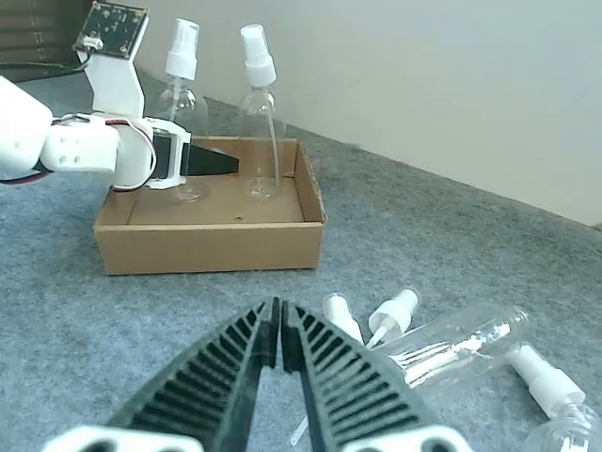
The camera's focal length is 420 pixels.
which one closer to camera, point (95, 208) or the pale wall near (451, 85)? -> Point (95, 208)
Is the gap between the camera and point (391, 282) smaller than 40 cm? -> Yes
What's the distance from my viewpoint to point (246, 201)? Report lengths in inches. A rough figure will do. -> 16 in
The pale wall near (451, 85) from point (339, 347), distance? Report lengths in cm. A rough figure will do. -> 39 cm
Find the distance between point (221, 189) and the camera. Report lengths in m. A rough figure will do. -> 0.41 m
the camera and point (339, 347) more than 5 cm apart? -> Yes
